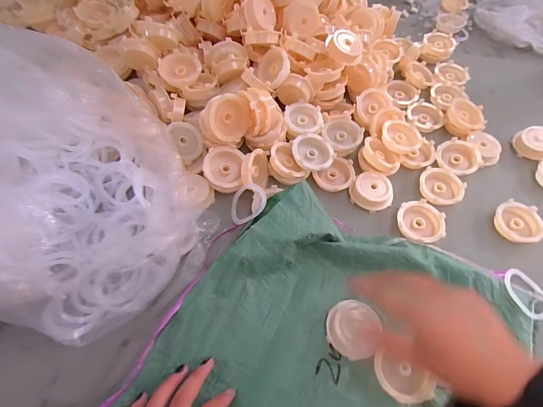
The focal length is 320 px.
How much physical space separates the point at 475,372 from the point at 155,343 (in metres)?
0.282

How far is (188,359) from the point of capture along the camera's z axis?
0.326 metres

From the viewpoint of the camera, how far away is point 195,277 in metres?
0.357

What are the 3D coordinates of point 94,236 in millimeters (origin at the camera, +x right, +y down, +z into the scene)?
(-211, 40, 379)

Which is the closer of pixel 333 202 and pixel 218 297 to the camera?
pixel 218 297

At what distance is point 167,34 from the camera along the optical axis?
17.97 inches

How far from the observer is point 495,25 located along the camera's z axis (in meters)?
0.635

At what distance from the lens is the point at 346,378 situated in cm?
32.1

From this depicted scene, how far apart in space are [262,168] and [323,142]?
9.2 cm

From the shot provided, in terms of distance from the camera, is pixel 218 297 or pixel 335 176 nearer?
pixel 218 297

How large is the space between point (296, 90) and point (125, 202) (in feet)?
0.929

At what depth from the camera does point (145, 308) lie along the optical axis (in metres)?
0.345

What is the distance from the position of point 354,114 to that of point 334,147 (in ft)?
0.275

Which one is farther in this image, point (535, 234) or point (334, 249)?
point (535, 234)

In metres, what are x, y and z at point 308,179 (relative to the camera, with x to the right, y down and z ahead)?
(0.051, -0.033, 0.440)

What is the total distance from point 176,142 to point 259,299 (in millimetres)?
235

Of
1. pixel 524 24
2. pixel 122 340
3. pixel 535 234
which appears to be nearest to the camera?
pixel 122 340

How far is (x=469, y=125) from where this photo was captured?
49.2cm

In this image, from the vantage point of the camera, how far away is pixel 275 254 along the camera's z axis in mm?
354

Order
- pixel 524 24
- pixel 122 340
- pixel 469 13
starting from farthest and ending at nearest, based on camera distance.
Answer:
1. pixel 469 13
2. pixel 524 24
3. pixel 122 340

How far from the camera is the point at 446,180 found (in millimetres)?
451

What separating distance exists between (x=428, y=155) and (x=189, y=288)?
380 millimetres

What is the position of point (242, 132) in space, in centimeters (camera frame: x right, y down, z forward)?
(-3.9, -9.7, 43.4)
